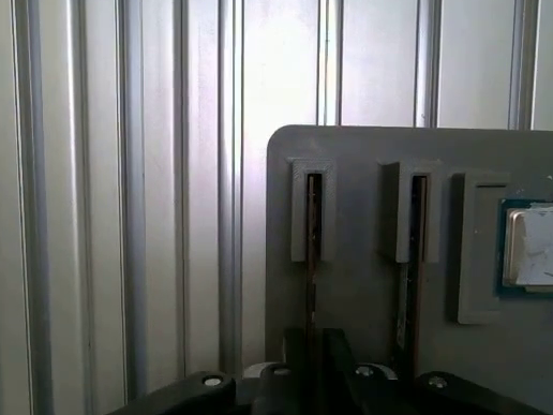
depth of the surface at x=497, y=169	16.0 cm
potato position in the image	not in frame
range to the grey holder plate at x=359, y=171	16.1 cm
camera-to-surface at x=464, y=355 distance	16.6 cm
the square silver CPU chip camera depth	15.3 cm
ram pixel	x=312, y=240
